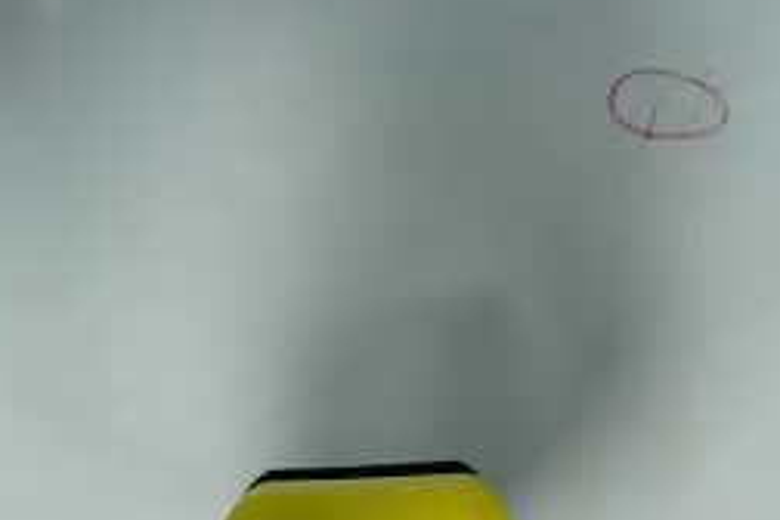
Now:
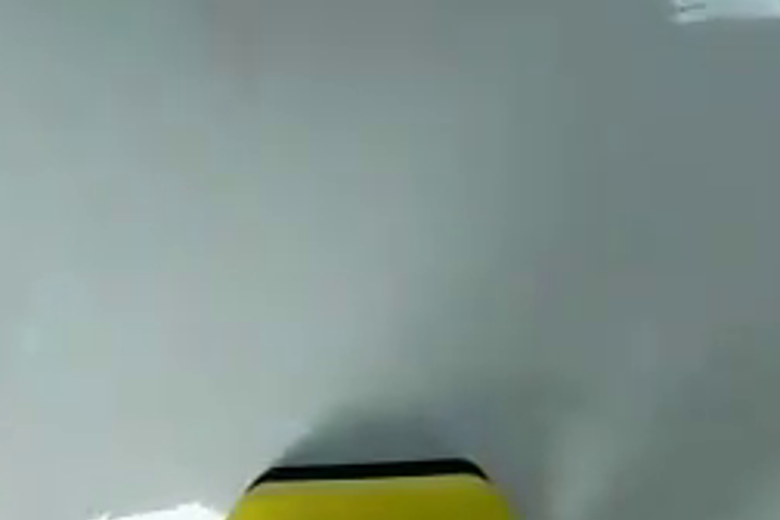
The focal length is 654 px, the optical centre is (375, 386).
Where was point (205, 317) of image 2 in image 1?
out of view
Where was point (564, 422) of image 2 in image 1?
out of view
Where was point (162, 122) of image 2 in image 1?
out of view
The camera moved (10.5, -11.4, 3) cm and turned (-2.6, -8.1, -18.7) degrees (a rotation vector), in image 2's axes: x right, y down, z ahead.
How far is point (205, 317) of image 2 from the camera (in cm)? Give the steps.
Same point in image 1: out of view, so can't triangulate
Estimated depth ≈ 13.1 cm
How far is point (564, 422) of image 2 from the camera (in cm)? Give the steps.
Same point in image 1: out of view, so can't triangulate
Estimated depth ≈ 12.7 cm
